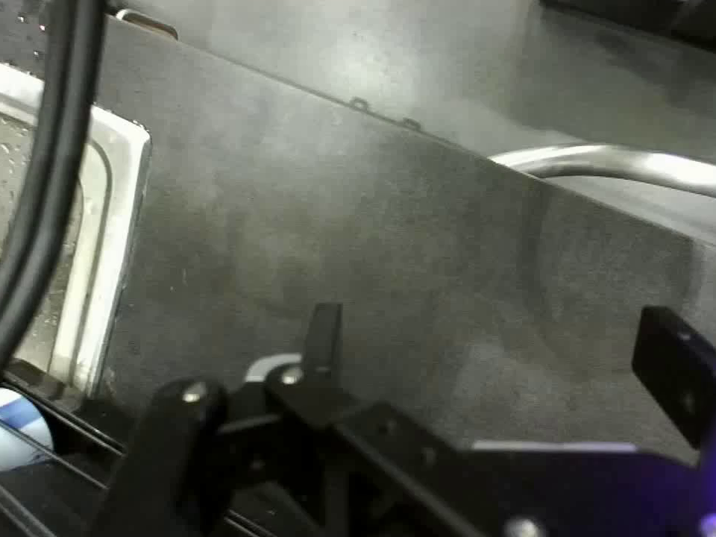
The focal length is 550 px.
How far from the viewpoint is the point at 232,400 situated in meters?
0.12

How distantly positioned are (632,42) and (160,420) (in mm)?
1088

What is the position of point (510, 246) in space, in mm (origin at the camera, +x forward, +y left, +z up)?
(312, -88, 13)

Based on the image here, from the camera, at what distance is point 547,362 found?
1.049 feet

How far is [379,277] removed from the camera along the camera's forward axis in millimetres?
343

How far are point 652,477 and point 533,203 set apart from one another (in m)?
0.23

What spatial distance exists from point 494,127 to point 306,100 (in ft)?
2.62

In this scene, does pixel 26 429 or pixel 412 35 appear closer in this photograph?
pixel 26 429

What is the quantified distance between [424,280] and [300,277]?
3.28 inches

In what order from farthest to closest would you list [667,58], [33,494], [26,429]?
[667,58]
[26,429]
[33,494]

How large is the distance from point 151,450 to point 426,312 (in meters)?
0.26

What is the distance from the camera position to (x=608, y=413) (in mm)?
314

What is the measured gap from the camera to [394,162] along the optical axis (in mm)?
323

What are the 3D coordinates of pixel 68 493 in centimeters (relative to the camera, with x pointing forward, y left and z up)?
(31.6, 16.1, -12.6)

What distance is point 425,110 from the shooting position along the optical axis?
3.562 ft

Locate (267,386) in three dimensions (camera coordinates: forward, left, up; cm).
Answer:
(11.3, 1.8, -2.4)

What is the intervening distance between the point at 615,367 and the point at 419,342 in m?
0.12

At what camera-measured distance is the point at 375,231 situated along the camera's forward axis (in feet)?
1.10

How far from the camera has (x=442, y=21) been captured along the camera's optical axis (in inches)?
41.28

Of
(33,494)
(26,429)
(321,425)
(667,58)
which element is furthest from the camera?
(667,58)

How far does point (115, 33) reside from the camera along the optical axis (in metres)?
0.37

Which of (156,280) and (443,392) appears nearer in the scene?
(443,392)
